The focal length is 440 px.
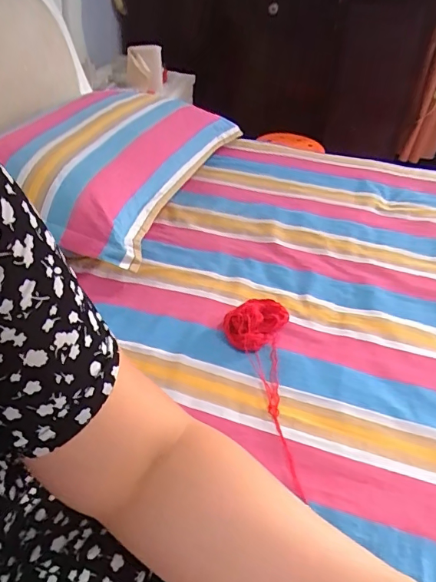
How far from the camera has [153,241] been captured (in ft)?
2.880

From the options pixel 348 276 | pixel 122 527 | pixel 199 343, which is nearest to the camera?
pixel 122 527

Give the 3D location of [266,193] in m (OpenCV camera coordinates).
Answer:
(0.114, -0.230, 1.038)

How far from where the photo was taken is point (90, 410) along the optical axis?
27.3 cm

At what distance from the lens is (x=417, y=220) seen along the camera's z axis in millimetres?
975

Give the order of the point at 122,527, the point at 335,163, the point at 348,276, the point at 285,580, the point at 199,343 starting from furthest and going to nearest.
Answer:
the point at 335,163 → the point at 348,276 → the point at 199,343 → the point at 122,527 → the point at 285,580

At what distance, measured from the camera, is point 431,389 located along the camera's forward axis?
60.9 centimetres

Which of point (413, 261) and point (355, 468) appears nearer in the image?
point (355, 468)

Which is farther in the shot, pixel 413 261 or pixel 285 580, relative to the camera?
pixel 413 261

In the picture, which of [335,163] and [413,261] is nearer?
[413,261]

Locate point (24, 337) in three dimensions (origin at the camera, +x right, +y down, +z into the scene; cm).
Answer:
(-10.6, 2.5, 24.1)

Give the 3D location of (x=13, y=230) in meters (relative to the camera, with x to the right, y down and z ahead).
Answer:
(-0.108, -0.032, 0.233)

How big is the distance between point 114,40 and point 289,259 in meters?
1.631

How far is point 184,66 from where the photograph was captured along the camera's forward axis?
233.0 cm

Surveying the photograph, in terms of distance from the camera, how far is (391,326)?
0.703 meters

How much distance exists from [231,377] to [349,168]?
73.3 cm

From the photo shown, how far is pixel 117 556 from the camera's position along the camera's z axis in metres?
0.311

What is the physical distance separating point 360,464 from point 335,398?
9.2 cm

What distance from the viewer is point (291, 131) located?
5.611 feet

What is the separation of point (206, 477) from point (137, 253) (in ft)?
1.629

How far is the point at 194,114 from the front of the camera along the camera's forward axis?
1.099m

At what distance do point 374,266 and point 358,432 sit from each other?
14.31 inches

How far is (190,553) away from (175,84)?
177.0 cm
